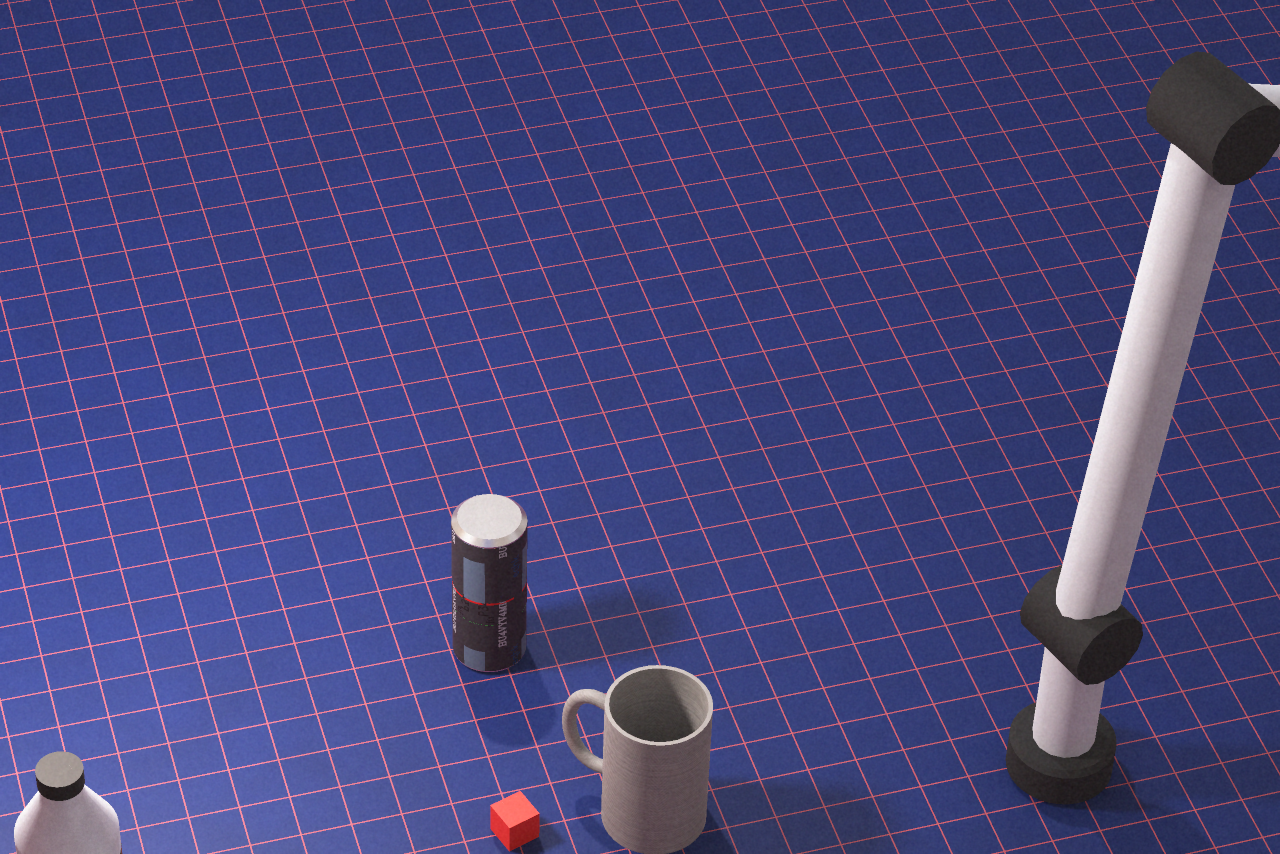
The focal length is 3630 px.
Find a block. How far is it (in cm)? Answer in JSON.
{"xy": [514, 821], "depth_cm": 246.8}
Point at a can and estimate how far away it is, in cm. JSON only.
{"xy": [489, 582], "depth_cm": 253.4}
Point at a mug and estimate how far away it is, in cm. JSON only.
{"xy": [650, 756], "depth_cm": 241.4}
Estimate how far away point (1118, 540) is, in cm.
237.5
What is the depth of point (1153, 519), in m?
2.736
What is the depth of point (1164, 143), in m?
3.069
